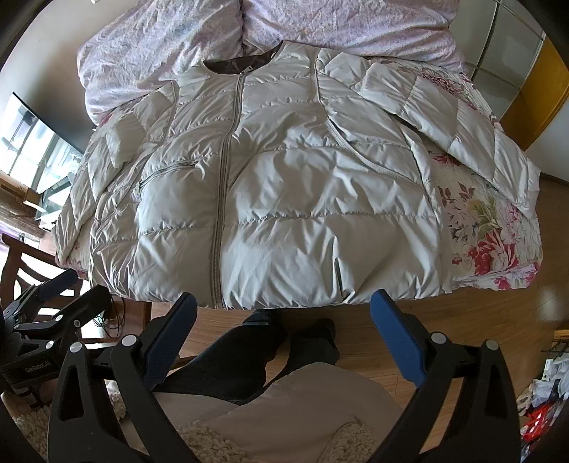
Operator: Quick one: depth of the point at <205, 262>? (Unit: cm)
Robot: 23.8 centimetres
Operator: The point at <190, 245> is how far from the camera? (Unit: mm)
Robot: 237 millimetres
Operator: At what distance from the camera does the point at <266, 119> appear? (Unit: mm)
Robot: 299 millimetres
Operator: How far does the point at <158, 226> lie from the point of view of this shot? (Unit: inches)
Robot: 9.9 inches
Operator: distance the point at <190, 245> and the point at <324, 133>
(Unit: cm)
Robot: 22.3 centimetres
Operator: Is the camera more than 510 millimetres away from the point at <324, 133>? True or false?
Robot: false
